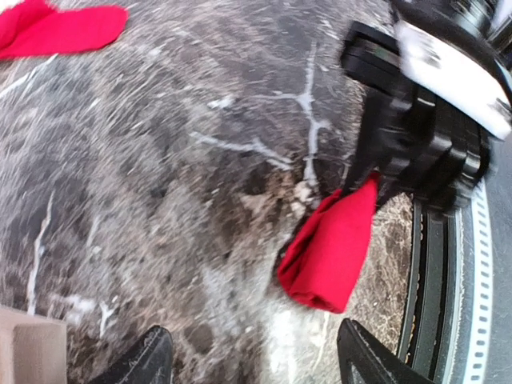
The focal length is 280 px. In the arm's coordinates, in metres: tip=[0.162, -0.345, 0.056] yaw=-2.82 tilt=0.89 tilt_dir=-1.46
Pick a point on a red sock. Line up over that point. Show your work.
Red sock: pixel (321, 267)
Spot straight below the gripper: (232, 330)
Offset right in the image ≈ 0.040 m
Offset up in the image ≈ 0.030 m
Image right, in the arm's axes = (cos(yaw), sin(yaw)) = (cos(-2.82), sin(-2.82)) = (-0.949, -0.316)
Image up, in the arm's axes = (-sin(yaw), cos(yaw)) = (0.316, -0.949)
Move = offset right × image right + offset up × image up = 0.040 × (-0.949, -0.316) + 0.030 × (0.316, -0.949) = (-0.028, -0.041) m
Target = tip + move = (0.162, -0.345) + (-0.028, -0.041) = (0.134, -0.386) m
Length of the move = √((-0.028)² + (-0.041)²) = 0.050 m
Lined up to begin with (within 0.02 m)? 0.050 ≥ 0.02, so no
